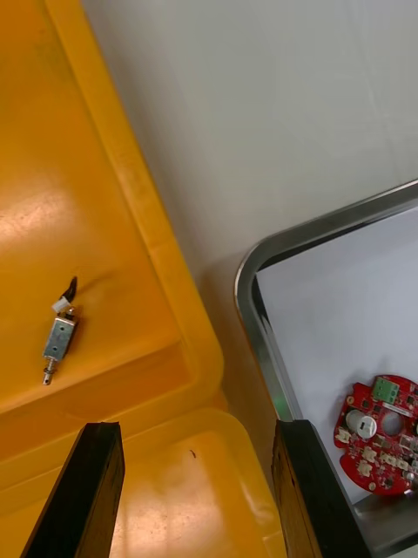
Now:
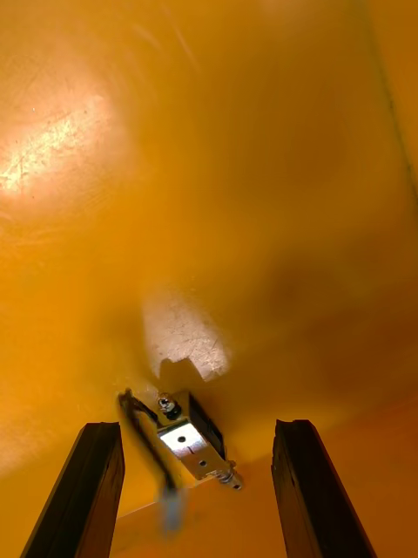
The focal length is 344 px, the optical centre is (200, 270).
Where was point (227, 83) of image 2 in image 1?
[62, 187]
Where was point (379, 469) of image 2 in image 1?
[123, 381]
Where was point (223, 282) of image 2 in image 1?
[55, 268]
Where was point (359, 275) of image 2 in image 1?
[120, 275]
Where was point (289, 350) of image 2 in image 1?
[87, 312]
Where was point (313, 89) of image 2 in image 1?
[95, 193]
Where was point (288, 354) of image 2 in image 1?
[87, 314]
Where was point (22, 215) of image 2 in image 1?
out of view
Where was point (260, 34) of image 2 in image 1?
[76, 172]
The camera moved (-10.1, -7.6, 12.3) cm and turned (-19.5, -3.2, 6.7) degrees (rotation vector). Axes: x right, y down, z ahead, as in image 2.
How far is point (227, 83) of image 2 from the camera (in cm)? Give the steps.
Match in image 1: (62, 187)
Lens distortion: small
Without the rotation = (62, 187) rotated by (19.5, 3.2, -6.7) degrees = (48, 69)
Parallax in x = 48 - 227 = -179 px
Pixels from centre = 48 - 200 = -152 px
Depth = (focal length × move right - pixels from centre × move ahead) / parallax = (344 × (-10.1) - (-152) × 12.3) / (-179) = (-3474.4 - (-1869.6)) / (-179) = -1604.8 / (-179) = 9.0 cm
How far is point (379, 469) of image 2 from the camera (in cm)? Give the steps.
Match in image 1: (123, 381)
Lens distortion: small
Without the rotation = (123, 381) rotated by (19.5, 3.2, -6.7) degrees = (152, 267)
Parallax in x = 152 - 379 = -227 px
Pixels from centre = 152 - 200 = -48 px
Depth = (focal length × move right - pixels from centre × move ahead) / parallax = (344 × (-10.1) - (-48) × 12.3) / (-227) = (-3474.4 - (-590.4)) / (-227) = -2884 / (-227) = 12.7 cm
